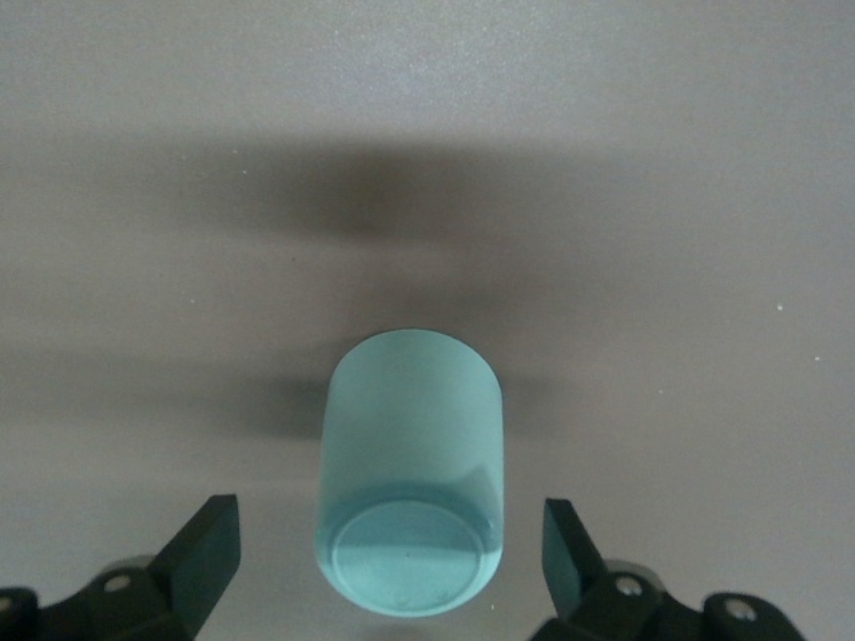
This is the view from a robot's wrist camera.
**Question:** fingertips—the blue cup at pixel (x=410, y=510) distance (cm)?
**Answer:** approx. 2.4 cm

